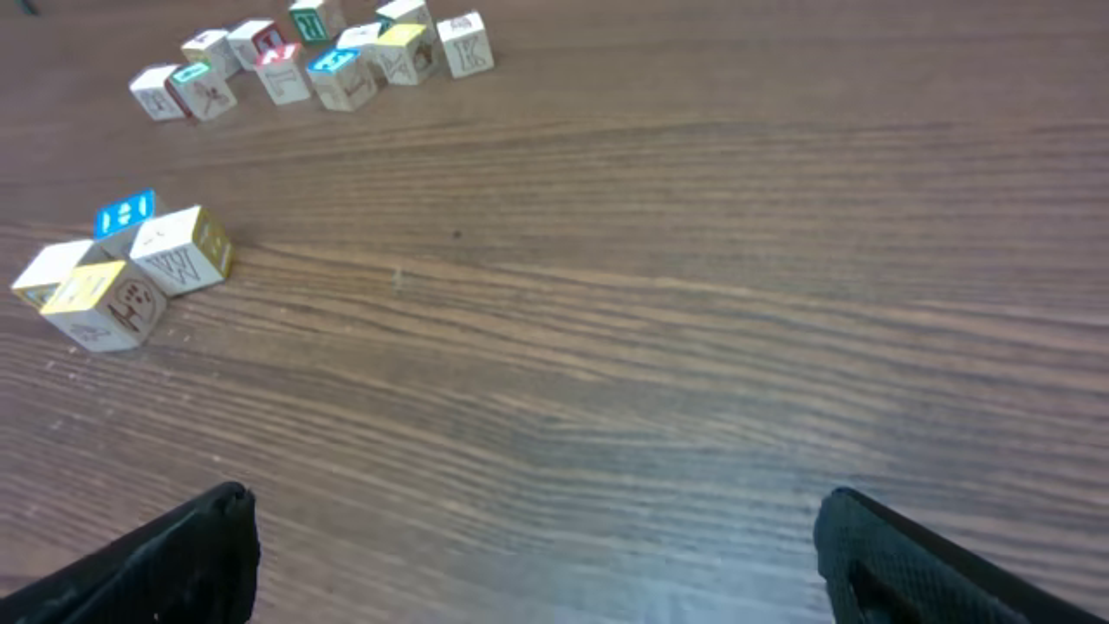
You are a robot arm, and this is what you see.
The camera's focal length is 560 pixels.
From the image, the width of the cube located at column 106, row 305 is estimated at 4.3 centimetres.
